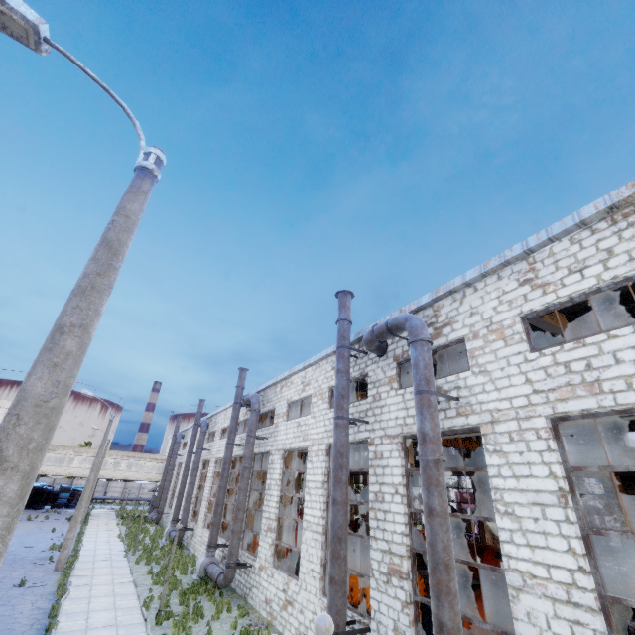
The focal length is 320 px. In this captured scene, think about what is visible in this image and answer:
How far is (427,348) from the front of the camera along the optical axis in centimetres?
919

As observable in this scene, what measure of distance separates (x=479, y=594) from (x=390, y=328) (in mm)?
8835

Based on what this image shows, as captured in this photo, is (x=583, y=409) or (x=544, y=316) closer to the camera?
(x=583, y=409)

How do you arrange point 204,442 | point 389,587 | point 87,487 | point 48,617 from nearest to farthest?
1. point 389,587
2. point 48,617
3. point 87,487
4. point 204,442

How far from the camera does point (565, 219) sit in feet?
25.2

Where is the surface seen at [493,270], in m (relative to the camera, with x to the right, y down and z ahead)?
(5.02, -1.34, 9.05)

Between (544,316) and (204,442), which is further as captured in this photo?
(204,442)

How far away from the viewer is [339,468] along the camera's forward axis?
35.4 feet

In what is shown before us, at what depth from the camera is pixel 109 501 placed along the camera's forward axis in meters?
61.0

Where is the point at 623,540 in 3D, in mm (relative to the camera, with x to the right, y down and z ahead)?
(17368, 12639, 18016)

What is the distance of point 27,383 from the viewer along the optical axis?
2.57m

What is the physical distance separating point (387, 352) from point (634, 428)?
18.4 m

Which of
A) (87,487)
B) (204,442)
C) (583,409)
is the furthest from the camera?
(204,442)

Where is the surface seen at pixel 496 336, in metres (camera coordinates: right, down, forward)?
(4.82, 0.52, 8.55)

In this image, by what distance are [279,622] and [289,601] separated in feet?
3.62

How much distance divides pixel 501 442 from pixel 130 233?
8650mm

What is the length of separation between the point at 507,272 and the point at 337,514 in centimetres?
898

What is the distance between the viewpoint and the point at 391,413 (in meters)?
11.1

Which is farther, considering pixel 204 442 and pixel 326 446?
pixel 204 442

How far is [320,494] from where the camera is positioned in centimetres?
1319

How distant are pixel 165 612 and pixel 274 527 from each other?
524cm

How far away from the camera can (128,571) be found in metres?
19.3

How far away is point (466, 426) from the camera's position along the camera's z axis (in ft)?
28.0
